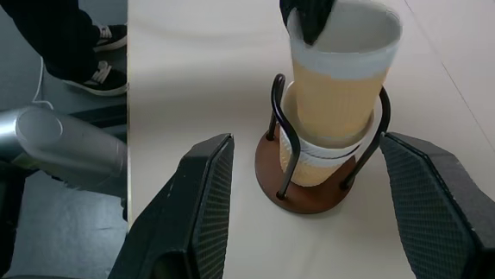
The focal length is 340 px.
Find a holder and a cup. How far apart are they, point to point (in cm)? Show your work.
Holder: at (303, 199), depth ≈ 32.4 cm
Cup: at (340, 72), depth ≈ 18.4 cm
Offset across the image ≈ 10.7 cm
Depth offset = 32.4 − 18.4 = 14.0 cm
Distance = √(offset across the image² + depth offset²) = √(10.7² + 14.0²) = 17.6 cm
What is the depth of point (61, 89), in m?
1.18
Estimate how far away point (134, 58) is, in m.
0.41
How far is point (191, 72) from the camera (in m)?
0.40
